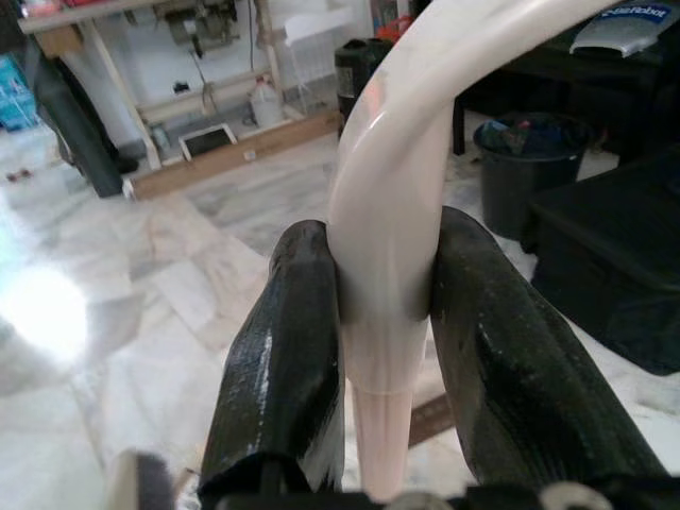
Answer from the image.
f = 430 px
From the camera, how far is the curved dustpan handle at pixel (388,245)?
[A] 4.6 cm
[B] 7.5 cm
B
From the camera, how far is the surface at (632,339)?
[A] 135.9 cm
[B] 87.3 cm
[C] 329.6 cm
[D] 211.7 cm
B
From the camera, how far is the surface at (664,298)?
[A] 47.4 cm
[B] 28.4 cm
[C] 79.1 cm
C
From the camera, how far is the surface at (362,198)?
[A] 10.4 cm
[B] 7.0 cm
B
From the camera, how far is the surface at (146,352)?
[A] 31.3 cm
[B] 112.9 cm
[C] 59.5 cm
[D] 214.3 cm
B
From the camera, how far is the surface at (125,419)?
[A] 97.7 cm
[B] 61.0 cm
A
